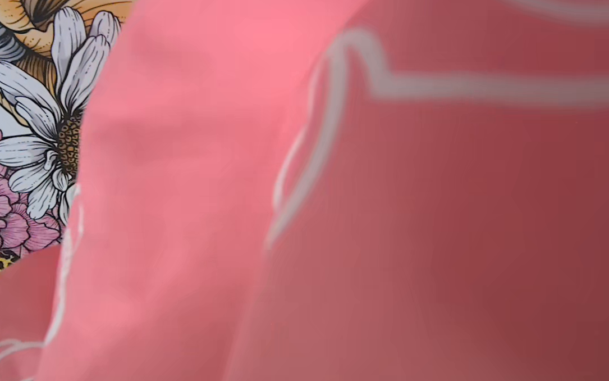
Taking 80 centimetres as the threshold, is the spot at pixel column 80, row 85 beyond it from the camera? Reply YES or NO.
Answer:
NO
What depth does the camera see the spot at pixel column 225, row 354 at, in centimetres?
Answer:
10.2 centimetres
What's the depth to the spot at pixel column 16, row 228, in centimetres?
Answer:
48.4 centimetres
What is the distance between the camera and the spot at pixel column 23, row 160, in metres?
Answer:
0.421 metres
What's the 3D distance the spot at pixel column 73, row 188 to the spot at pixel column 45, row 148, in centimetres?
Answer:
7.0 centimetres
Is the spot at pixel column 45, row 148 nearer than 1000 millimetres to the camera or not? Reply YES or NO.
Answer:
YES
